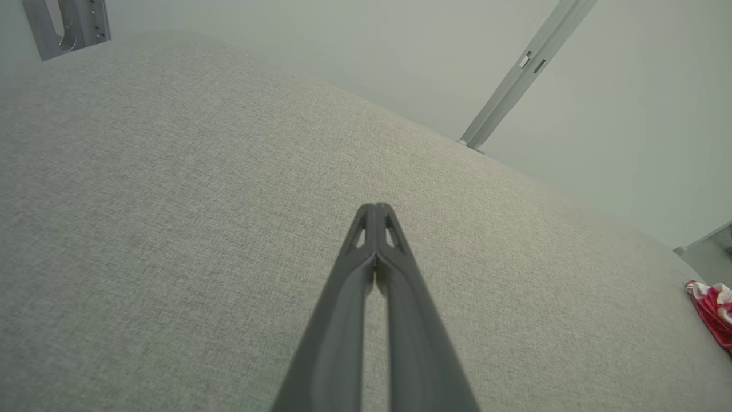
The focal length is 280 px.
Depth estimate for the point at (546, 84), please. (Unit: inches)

About 25.7 inches.

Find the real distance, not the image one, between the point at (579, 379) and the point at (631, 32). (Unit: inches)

Around 29.2 inches, point to point.

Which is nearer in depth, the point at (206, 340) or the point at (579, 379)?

The point at (206, 340) is closest.

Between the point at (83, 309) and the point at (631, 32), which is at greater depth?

My answer is the point at (631, 32).

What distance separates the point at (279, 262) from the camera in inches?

6.9 inches, roughly.

